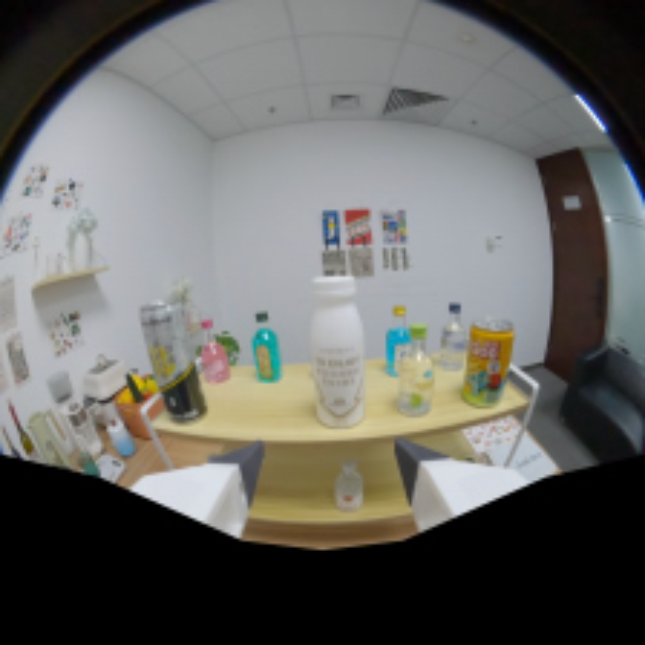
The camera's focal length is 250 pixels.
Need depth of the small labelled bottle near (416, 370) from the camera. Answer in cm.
23.7 cm

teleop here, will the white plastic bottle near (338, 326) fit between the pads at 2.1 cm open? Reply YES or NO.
NO

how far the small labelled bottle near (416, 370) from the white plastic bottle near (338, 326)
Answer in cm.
9.2 cm

